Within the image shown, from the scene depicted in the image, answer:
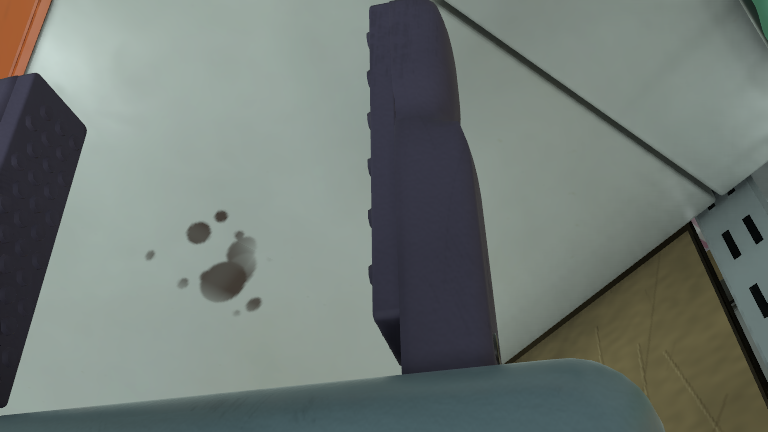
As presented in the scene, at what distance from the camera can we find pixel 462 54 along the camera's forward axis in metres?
0.26

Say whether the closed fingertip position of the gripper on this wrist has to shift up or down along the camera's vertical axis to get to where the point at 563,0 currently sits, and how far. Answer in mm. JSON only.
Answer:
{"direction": "up", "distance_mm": 49}

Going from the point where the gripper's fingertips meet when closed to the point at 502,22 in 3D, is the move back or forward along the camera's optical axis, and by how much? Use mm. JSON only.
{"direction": "forward", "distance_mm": 139}

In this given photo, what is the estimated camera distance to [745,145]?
283 millimetres

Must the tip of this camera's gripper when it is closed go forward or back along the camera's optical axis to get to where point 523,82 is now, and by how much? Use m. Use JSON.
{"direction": "forward", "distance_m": 0.154}

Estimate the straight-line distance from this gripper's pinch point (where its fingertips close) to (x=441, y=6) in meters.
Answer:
0.15

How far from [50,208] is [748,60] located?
24.8 cm

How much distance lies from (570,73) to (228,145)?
0.473 ft

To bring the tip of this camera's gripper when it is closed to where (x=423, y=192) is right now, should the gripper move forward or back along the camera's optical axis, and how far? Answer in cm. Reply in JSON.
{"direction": "back", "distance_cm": 3.0}

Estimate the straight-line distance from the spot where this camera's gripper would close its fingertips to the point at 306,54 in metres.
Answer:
0.16

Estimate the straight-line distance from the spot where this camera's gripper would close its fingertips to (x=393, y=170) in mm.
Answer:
35

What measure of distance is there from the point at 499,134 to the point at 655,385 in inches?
4.84

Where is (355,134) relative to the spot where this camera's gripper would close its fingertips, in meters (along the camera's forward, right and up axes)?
(0.172, -0.011, 0.005)

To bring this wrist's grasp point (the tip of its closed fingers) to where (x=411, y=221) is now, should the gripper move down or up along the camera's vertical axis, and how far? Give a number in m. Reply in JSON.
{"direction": "down", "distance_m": 0.030}

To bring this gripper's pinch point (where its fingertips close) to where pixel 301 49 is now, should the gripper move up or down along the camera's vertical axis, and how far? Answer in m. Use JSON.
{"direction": "up", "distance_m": 0.035}

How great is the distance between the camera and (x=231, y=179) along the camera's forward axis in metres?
0.31

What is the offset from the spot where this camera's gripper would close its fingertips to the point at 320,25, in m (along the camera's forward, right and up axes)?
(0.142, -0.022, 0.043)

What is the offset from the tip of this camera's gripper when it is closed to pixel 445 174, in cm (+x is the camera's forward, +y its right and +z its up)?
(-2.9, 0.9, -2.4)

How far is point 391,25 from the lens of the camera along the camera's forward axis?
104 mm

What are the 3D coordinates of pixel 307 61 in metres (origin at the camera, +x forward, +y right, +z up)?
(0.267, -0.030, 0.060)
